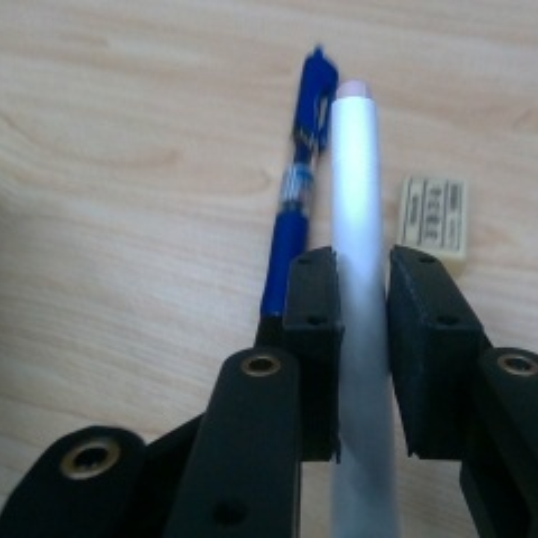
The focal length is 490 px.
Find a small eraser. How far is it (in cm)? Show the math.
Pixel: (433, 214)
Endpoints: (397, 223), (467, 223)
Size in pixels = 467 - 397 = 70 px
Real size ~ 2.2 cm
Distance = focal length * real size / size in pixels = 490 * 2.2 / 70 = 15.4 cm
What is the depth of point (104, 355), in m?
0.15
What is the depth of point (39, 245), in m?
0.18
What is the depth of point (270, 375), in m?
0.07
